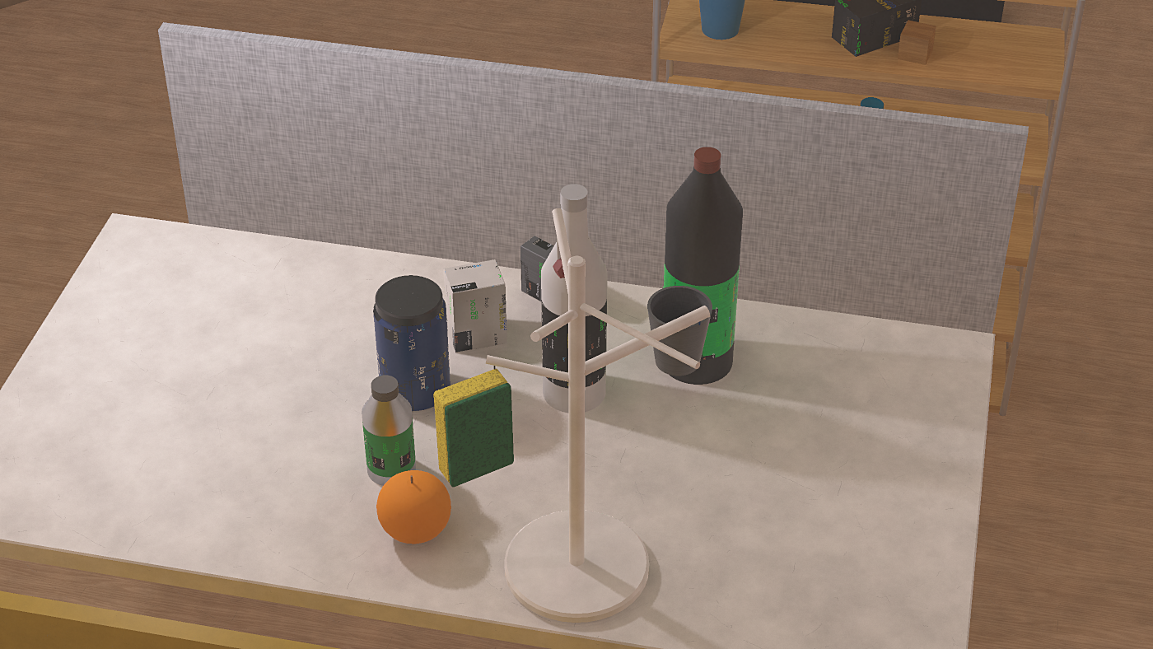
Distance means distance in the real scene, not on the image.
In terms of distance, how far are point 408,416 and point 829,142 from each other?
2.467ft

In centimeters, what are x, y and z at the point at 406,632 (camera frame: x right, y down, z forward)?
(-27.8, 50.3, 329.3)

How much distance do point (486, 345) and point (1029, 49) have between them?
128.4cm

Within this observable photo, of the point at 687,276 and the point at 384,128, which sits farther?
the point at 384,128

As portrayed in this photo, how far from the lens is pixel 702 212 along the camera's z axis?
227.8 cm

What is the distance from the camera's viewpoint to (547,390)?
239.8cm

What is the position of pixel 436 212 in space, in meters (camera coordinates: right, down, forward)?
(-0.202, -0.160, 2.896)

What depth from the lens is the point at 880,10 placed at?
10.713 feet

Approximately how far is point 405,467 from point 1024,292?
1.554m

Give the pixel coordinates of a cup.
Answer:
(685, 338)

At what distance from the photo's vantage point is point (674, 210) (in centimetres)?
229.9

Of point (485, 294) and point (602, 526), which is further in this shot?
point (485, 294)

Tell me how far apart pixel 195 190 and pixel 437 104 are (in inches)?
17.03

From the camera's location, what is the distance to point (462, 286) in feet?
7.956

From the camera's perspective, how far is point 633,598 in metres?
2.166

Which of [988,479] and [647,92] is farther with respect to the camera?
[988,479]

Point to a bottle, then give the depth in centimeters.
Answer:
[388, 431], 224.8 centimeters

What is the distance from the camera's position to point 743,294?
2873 millimetres

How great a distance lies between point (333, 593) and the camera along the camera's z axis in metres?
2.183
